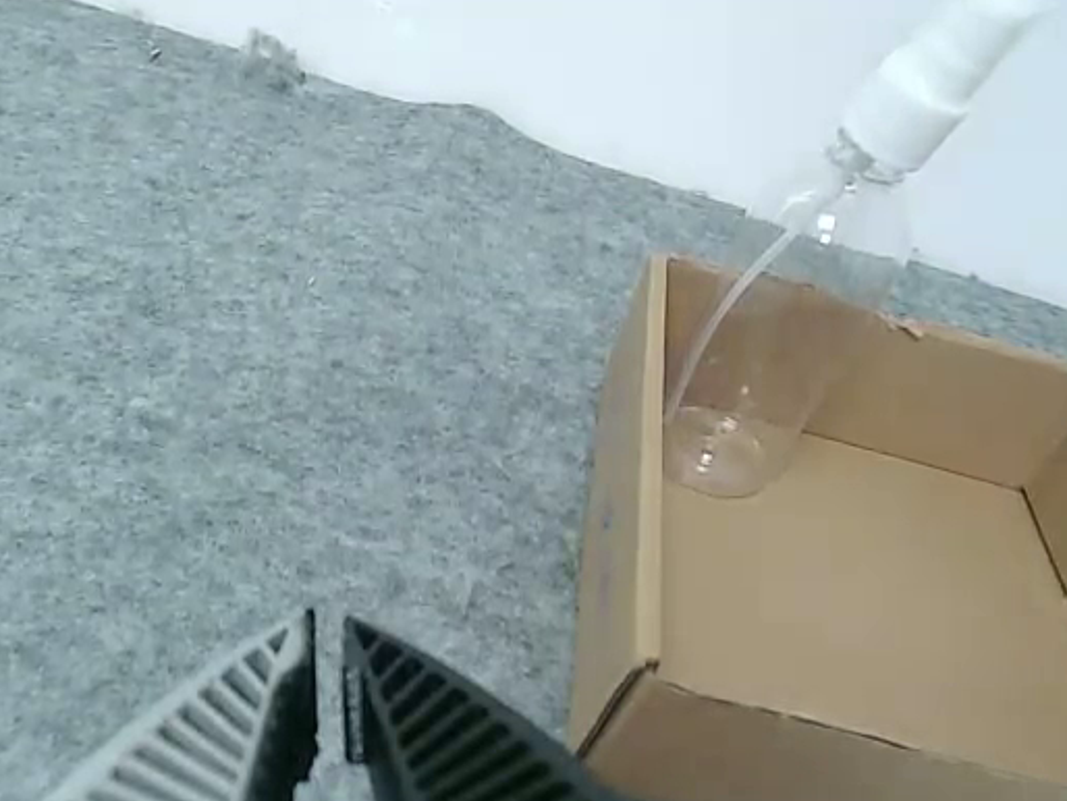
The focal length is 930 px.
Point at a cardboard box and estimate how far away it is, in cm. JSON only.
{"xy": [829, 660], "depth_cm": 29.0}
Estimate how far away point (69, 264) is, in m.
0.34
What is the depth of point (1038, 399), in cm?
32.5
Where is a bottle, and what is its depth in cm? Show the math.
Pixel: (825, 243)
Edges: (779, 191), (905, 259)
Size in pixels = √((905 - 779)² + (259 - 191)²) = 143 px
Actual size ≈ 4.1 cm
Distance from the camera = focal length · actual size / size in pixels = 930 · 4.1 / 143 = 26.7 cm
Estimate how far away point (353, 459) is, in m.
0.30
